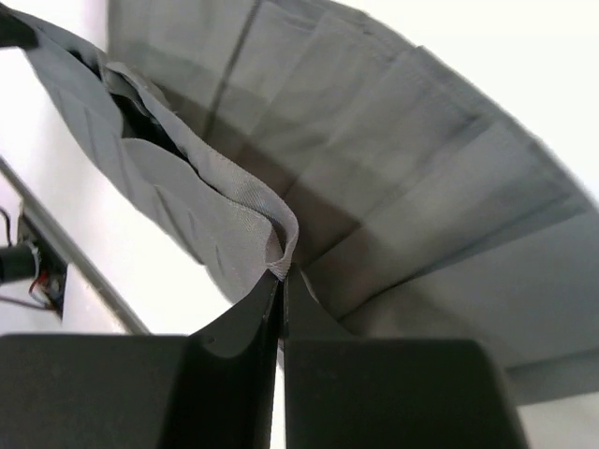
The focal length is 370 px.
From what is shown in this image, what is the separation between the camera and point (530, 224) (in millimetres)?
187

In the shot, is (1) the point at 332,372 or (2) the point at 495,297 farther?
(2) the point at 495,297

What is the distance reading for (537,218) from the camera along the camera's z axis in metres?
0.185

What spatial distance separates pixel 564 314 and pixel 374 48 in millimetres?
184

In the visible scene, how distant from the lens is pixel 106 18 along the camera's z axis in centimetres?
40.3

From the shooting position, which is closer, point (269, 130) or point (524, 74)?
point (524, 74)

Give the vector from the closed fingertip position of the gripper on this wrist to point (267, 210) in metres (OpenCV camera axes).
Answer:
(-0.008, -0.025, 0.012)

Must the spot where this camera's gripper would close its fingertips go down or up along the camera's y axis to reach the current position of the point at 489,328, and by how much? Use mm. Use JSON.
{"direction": "down", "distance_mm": 39}

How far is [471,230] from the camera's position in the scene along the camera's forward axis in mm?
201

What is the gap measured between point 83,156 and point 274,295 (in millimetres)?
493

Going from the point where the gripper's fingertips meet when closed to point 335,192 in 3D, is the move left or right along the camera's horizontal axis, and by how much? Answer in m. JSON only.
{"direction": "right", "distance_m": 0.030}

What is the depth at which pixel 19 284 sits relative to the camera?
680mm

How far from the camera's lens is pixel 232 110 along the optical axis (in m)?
0.298

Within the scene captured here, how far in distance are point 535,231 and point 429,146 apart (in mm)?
72

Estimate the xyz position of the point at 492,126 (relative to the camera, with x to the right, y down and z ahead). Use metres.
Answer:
(0.103, -0.055, 0.193)

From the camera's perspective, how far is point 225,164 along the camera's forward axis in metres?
0.174

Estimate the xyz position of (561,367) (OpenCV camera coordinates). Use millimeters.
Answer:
(137, 72, 190)

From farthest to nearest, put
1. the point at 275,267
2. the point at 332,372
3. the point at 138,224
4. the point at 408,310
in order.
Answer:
the point at 138,224 > the point at 408,310 > the point at 275,267 > the point at 332,372

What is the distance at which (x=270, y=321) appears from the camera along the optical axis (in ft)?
0.286

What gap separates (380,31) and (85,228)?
47.8 cm

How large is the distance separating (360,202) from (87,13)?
1.394 ft

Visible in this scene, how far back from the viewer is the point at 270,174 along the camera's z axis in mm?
276

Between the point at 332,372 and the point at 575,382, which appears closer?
the point at 332,372

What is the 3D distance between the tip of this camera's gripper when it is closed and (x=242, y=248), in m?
0.034

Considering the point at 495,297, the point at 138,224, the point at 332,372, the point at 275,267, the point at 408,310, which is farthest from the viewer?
the point at 138,224

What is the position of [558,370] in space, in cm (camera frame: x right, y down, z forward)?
(13.6, 7.4, 19.1)

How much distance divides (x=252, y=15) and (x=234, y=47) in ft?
0.089
